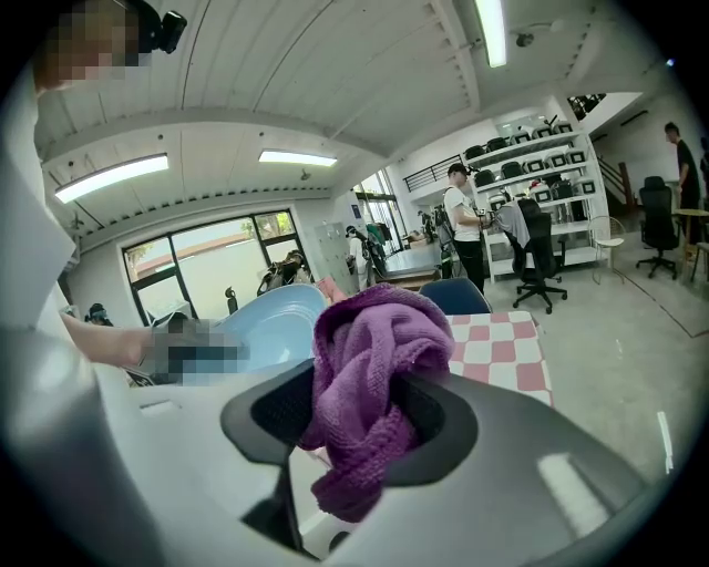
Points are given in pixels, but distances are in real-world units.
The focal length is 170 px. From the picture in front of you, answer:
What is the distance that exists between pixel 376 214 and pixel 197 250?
16.837ft

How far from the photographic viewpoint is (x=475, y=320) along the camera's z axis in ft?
1.63

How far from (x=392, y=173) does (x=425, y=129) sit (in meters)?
3.50

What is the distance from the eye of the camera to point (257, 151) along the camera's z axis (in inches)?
73.93

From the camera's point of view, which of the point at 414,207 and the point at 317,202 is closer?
the point at 317,202

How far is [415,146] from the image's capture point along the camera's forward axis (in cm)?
266.6

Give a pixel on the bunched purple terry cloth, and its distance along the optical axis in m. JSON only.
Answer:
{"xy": [377, 356], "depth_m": 0.071}

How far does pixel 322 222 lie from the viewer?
12.936ft

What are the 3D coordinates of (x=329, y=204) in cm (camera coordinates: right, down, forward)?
(-55.8, -201.1, 430.4)

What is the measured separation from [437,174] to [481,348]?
6.25 meters

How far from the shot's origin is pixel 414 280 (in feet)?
10.54

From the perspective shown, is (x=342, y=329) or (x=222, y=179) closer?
(x=342, y=329)

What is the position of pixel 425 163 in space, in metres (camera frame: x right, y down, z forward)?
(2.547, -3.879, 4.709)

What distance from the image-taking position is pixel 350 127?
6.693 ft

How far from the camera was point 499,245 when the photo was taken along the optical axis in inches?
81.82

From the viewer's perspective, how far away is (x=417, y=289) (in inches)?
116.47

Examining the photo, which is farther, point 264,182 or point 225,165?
point 264,182

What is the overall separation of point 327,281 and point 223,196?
8.475 feet
